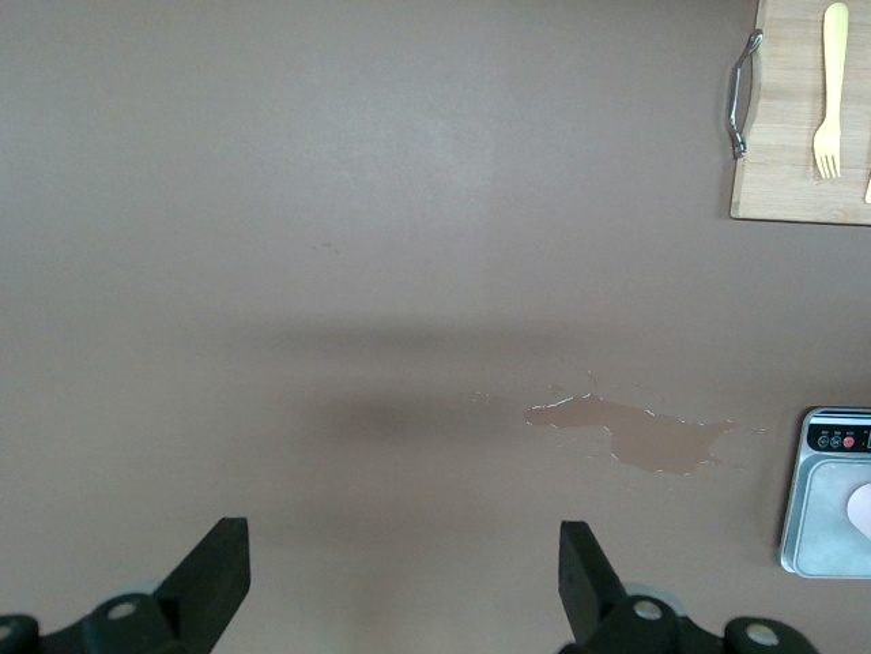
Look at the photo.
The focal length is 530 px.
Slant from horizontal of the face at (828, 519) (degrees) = 1°
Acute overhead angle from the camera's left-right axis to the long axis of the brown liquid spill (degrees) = 12°
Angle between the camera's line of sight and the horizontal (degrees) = 79°
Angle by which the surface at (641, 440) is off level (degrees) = 0°
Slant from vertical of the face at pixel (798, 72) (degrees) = 86°
